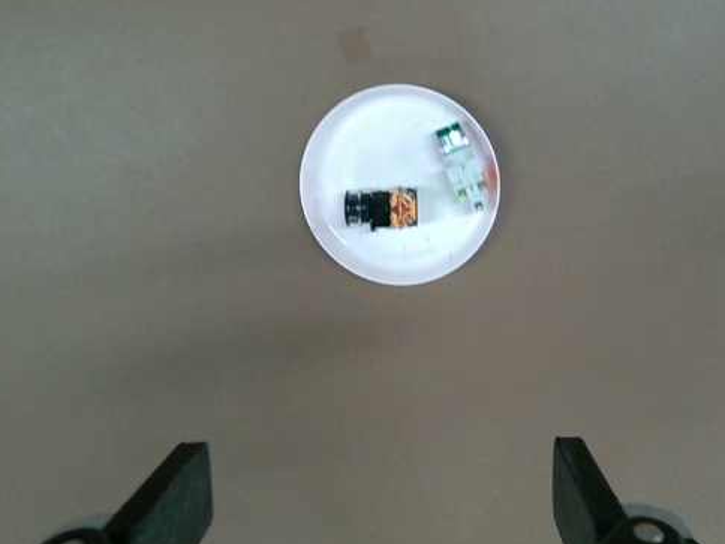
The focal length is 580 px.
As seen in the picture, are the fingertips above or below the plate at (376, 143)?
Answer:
Below
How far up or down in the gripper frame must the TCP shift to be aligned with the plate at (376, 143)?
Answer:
Up by 11.2 cm
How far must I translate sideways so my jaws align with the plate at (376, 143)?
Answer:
Left by 3.3 cm
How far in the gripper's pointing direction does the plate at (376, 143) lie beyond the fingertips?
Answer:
~39.2 cm
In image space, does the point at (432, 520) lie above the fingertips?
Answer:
No
